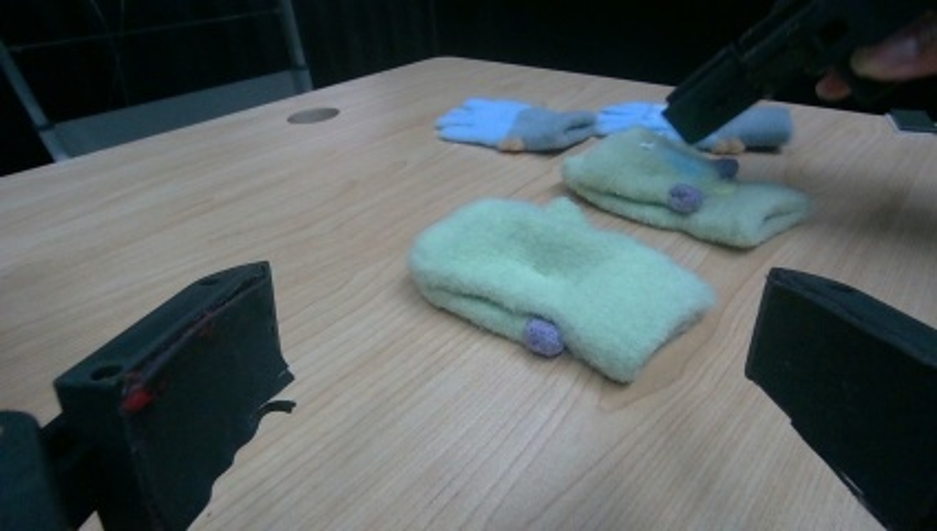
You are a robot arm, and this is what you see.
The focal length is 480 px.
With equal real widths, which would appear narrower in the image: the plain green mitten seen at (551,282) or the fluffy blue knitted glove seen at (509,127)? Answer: The fluffy blue knitted glove.
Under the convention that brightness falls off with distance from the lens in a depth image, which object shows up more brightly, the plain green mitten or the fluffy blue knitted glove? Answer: The plain green mitten.
